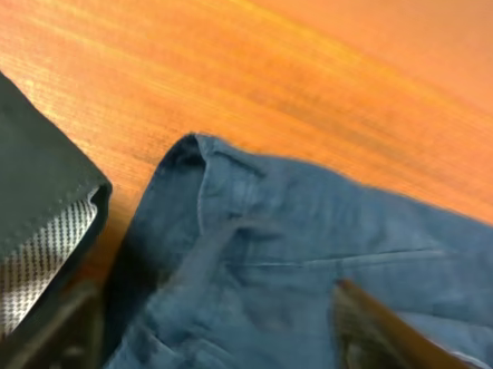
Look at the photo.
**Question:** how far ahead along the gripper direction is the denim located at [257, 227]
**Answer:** The forward distance from the fingertips along the gripper's pointing direction to the denim located at [257, 227] is 11.5 cm.

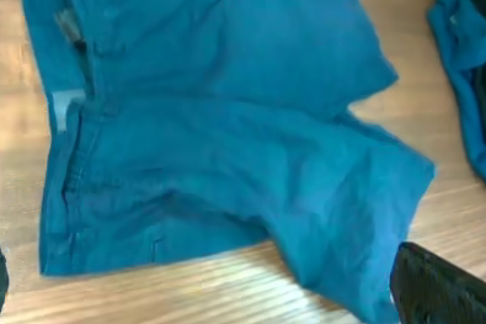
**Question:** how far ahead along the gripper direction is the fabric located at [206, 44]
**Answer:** The forward distance from the fingertips along the gripper's pointing direction to the fabric located at [206, 44] is 36.8 cm.

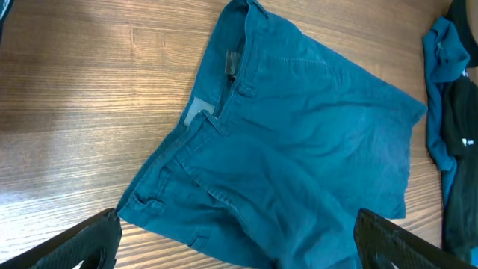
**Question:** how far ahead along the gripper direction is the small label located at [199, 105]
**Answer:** The forward distance from the fingertips along the gripper's pointing direction to the small label located at [199, 105] is 23.0 cm.

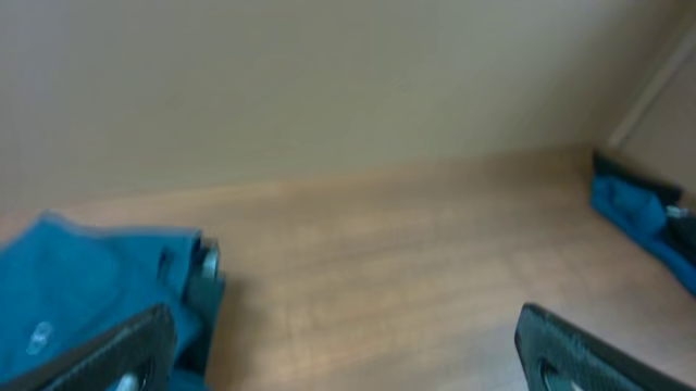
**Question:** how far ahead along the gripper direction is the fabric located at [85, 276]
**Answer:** The forward distance from the fingertips along the gripper's pointing direction to the fabric located at [85, 276] is 20.7 cm.

